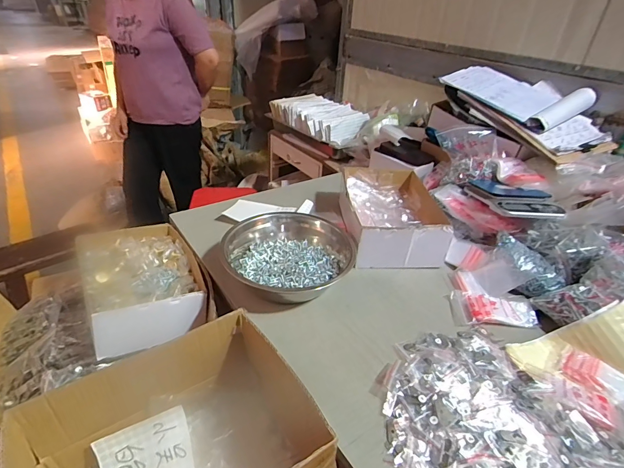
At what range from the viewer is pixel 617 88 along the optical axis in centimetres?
92.5

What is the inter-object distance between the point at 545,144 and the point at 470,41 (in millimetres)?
518

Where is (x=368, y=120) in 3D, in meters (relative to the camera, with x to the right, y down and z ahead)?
(0.236, -0.474, 1.490)

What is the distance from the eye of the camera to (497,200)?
0.772 meters

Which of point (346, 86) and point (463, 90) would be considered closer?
point (463, 90)

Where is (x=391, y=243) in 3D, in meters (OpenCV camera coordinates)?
(0.158, 0.019, 0.709)

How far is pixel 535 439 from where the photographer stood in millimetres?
438

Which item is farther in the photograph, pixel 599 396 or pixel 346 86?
pixel 346 86

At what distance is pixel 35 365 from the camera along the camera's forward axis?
0.610 meters

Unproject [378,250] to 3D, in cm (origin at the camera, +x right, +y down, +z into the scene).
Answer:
(13.4, 3.3, 71.8)

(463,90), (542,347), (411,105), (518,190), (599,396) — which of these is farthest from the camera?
(411,105)

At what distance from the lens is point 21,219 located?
2.201 metres

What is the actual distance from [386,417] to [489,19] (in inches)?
46.50

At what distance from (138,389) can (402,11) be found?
144.1cm

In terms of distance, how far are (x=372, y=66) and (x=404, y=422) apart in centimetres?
142.8

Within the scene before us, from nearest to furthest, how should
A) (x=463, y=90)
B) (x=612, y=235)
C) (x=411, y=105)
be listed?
(x=612, y=235)
(x=463, y=90)
(x=411, y=105)

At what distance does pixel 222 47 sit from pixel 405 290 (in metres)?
2.044

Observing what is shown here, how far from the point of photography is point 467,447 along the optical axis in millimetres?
429

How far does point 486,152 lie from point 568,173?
18.3 centimetres

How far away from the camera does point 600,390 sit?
1.702 feet

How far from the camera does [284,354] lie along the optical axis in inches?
21.64

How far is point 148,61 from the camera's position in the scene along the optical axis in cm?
141.6
